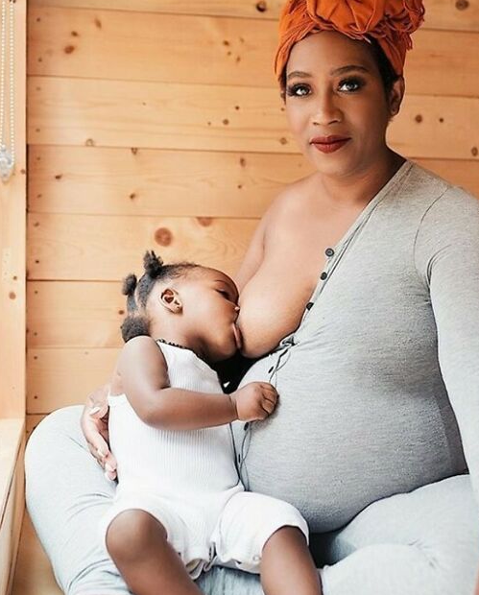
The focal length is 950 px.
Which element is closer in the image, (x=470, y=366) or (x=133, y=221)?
(x=470, y=366)

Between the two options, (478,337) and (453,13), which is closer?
(478,337)

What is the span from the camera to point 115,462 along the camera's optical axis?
1.52 m

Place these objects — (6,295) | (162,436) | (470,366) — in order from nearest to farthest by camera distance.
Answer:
(470,366)
(162,436)
(6,295)

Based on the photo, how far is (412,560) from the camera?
1.15m

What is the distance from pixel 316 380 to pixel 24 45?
111 cm

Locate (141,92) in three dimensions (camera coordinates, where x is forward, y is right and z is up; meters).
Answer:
(2.16, -0.22, 0.46)

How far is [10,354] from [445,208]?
1.11 metres

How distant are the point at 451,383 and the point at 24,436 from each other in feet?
3.94

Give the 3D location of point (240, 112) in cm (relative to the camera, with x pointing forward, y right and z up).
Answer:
(219, 0, 42)

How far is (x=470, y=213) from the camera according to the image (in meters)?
1.31

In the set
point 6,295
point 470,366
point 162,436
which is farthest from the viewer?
point 6,295

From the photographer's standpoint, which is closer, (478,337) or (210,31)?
(478,337)

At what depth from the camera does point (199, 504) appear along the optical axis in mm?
1342

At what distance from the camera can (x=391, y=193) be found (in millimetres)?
1421

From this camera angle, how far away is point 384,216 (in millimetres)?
1397

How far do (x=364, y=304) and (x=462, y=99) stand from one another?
1085mm

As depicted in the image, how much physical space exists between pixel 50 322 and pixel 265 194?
57cm

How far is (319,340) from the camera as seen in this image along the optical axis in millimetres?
1400

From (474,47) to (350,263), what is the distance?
3.61ft

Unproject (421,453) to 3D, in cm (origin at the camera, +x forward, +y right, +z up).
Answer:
(134, 26, -22)

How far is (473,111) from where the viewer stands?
227 centimetres

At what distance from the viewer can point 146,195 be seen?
217cm
